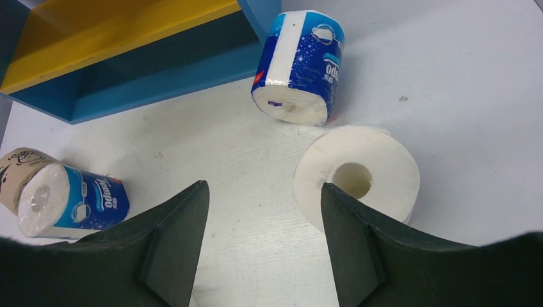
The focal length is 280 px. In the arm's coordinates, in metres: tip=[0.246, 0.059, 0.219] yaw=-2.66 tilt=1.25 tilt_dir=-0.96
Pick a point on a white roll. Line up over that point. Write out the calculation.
White roll: pixel (355, 158)
Spot straight below the gripper: (315, 215)
Gap right in the picture: about 0.040 m
Gap up in the picture: about 0.051 m
Picture right, in the arm's axes = (cos(yaw), sin(yaw)) = (cos(-2.66), sin(-2.66)) = (-0.886, -0.463)
Picture up, in the arm's axes = (-sin(yaw), cos(yaw)) = (0.463, -0.886)
Move = gap right * picture right + gap up * picture up = 0.040 * (-0.886, -0.463) + 0.051 * (0.463, -0.886) = (-0.012, -0.064) m
Goal = tip + move = (0.246, 0.059) + (-0.012, -0.064) = (0.234, -0.005) m
Distance to move = sqrt((-0.012)^2 + (-0.064)^2) = 0.065 m
Lined up to begin with (within 0.02 m)? 0.065 >= 0.02, so no
